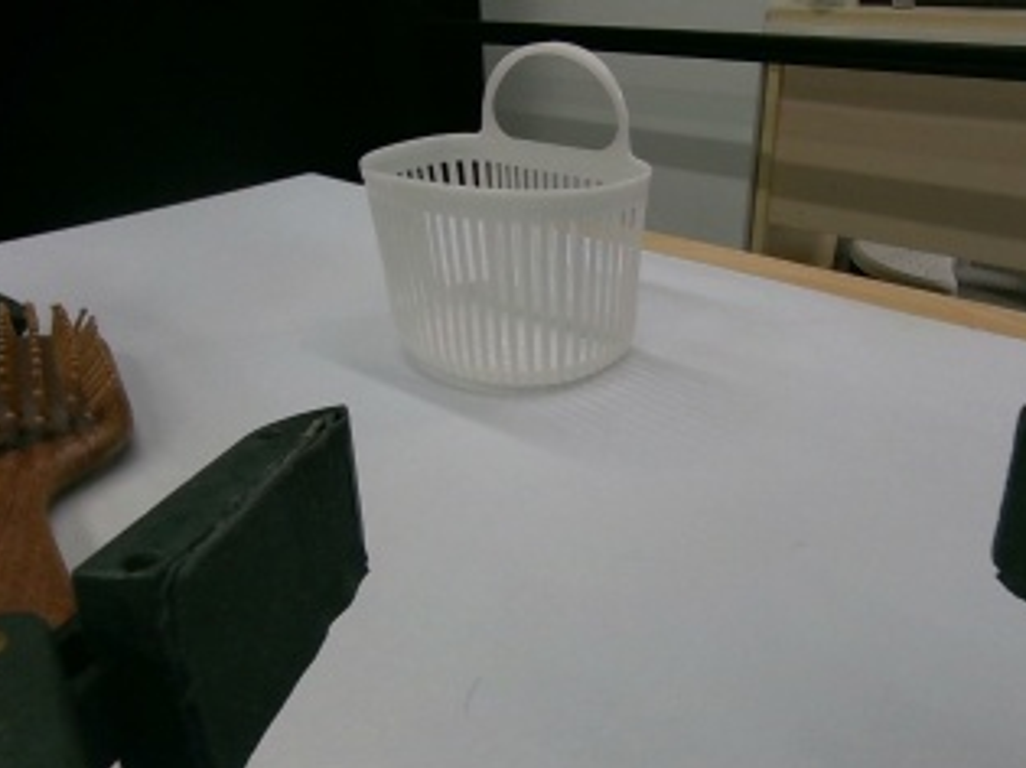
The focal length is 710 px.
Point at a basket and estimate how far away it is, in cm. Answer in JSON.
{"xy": [506, 216], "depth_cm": 28.7}
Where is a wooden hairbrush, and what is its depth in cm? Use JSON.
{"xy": [27, 411], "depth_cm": 27.8}
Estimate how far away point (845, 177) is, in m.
1.441
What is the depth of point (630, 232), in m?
0.319
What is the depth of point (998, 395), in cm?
33.5
